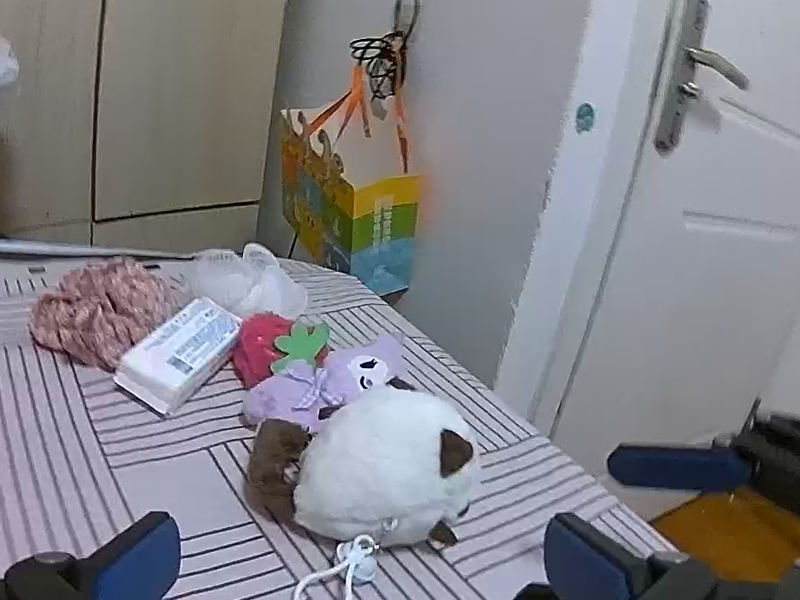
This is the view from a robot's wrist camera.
Question: Is the round white plush toy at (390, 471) more than 150 mm wide? Return a boolean.
Answer: False

Question: To move the round white plush toy at (390, 471) onto the spot where the purple plush at (303, 392) is, which way and how far in camera left/right, up/down and forward/back? Measure in mm.
Answer: Left 43 mm / up 30 mm / forward 83 mm.

